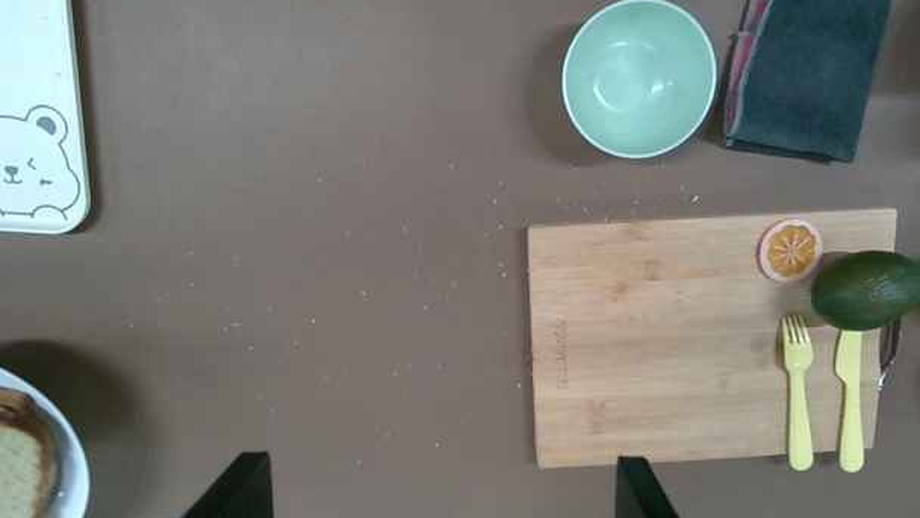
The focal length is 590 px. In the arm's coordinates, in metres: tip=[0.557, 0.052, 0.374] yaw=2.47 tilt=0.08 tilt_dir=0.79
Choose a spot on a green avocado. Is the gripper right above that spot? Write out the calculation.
Green avocado: pixel (863, 291)
Spot straight below the gripper: (474, 243)
Gap right in the image: about 0.314 m
Gap up in the image: about -0.032 m
Image right, in the arm's axes = (cos(yaw), sin(yaw)) = (cos(2.47), sin(2.47)) = (-0.783, 0.622)
Image up, in the arm's axes = (-sin(yaw), cos(yaw)) = (-0.622, -0.783)
Move = gap right * image right + gap up * image up = 0.314 * (-0.783, 0.622) + (-0.032) * (-0.622, -0.783) = (-0.226, 0.220) m
New position = tip + move = (0.557, 0.052) + (-0.226, 0.220) = (0.331, 0.272) m
Length of the move = sqrt((-0.226)^2 + 0.220^2) = 0.315 m
Lined up (within 0.02 m)? 0.315 >= 0.02, so no
